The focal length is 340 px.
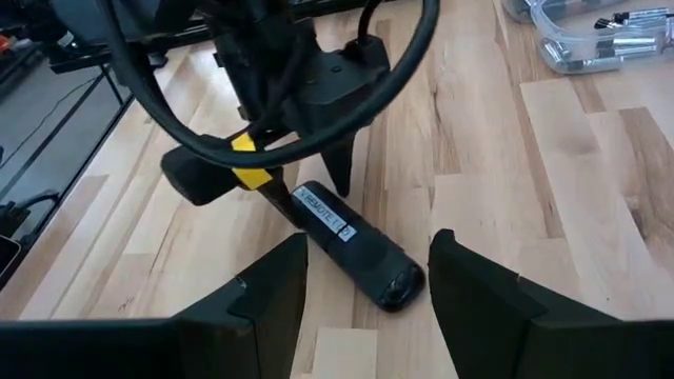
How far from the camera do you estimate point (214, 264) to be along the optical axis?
12.22 inches

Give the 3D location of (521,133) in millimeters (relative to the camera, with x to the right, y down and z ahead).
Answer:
(171, -51, 307)

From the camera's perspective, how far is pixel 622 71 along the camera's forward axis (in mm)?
319

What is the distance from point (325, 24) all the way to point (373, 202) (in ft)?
1.153

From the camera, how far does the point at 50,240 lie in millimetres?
393

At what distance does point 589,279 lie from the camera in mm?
221

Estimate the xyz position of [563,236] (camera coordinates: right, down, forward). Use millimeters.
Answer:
(165, 34, 242)

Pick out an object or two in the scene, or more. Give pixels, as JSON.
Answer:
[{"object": "clear boxes", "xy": [595, 38]}]

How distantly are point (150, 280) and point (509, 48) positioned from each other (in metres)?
0.448

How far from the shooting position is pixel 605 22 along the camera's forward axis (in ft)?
1.148

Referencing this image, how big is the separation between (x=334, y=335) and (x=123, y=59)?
0.694ft

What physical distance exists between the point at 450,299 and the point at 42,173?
103.00 inches

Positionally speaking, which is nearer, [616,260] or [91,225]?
[616,260]

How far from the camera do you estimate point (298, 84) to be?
204 millimetres

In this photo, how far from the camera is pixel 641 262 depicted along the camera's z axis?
0.719 feet

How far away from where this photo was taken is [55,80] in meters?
2.830

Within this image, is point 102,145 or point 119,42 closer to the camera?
point 119,42

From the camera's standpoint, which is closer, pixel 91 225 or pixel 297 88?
pixel 297 88
